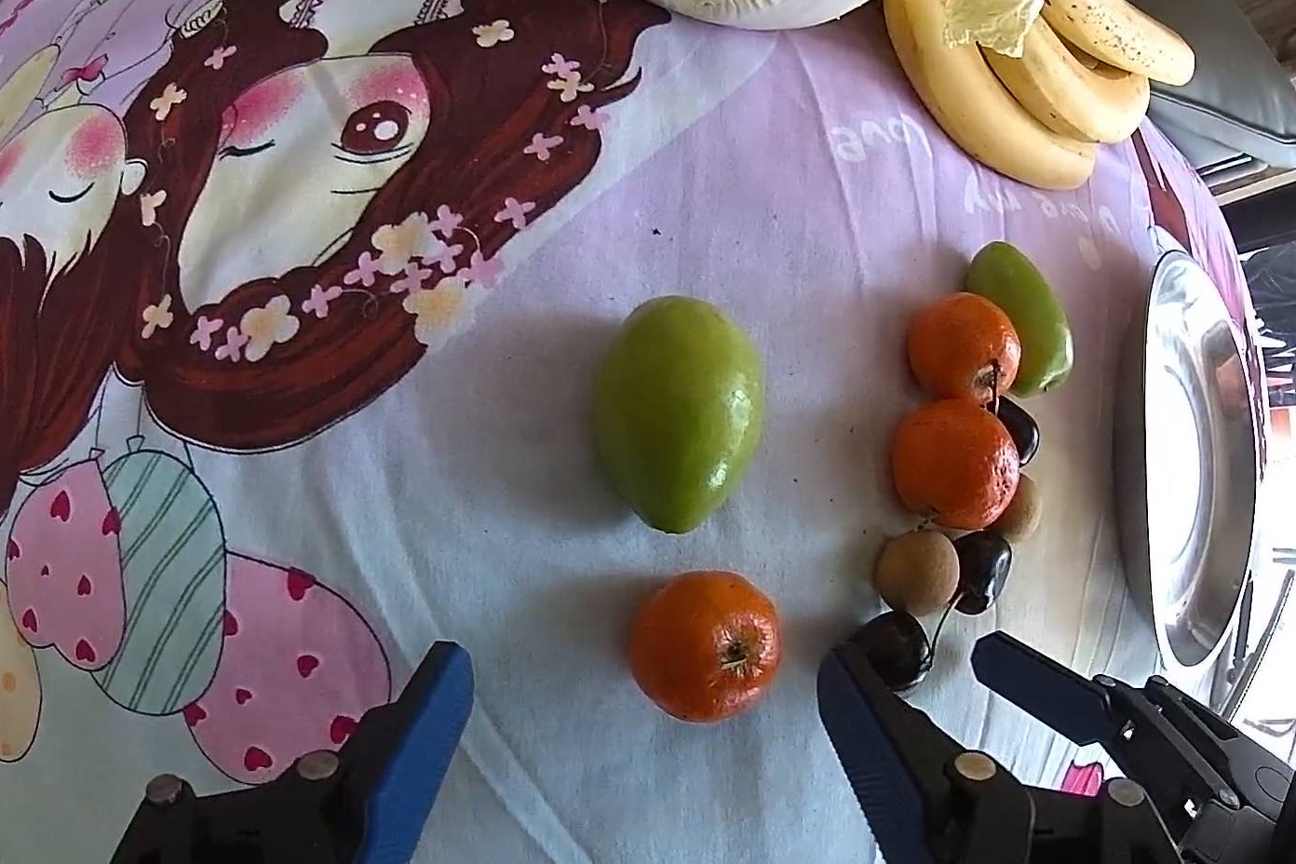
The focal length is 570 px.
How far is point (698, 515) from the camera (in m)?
0.132
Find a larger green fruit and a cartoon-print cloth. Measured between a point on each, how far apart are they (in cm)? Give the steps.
Larger green fruit: pixel (677, 411), depth ≈ 11.9 cm
Cartoon-print cloth: pixel (289, 209), depth ≈ 12.1 cm
Offset across the image ≈ 12.2 cm
Depth offset = 12.1 − 11.9 = 0.2 cm
Distance = √(offset across the image² + depth offset²) = √(12.2² + 0.2²) = 12.2 cm
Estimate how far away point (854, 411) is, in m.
0.162
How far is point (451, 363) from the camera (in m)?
0.134
